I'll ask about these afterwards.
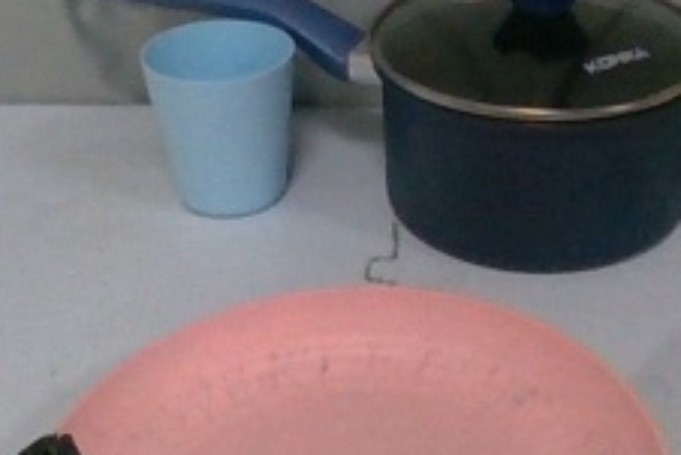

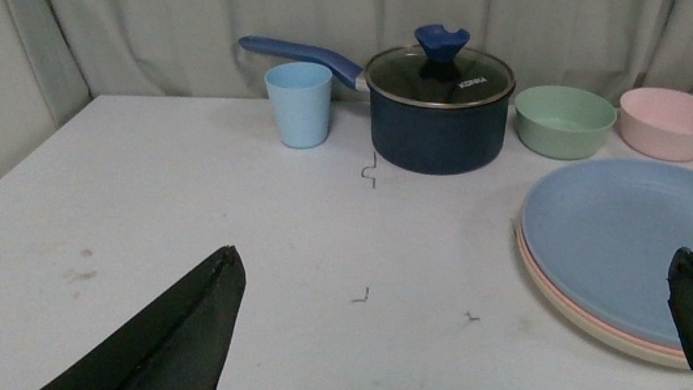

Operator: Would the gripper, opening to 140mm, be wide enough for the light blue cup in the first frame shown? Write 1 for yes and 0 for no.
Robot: 1
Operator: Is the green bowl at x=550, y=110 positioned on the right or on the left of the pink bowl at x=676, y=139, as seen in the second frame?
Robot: Left.
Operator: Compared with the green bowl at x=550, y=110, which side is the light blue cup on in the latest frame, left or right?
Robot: Left.
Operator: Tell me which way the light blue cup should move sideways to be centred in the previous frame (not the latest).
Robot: Right.
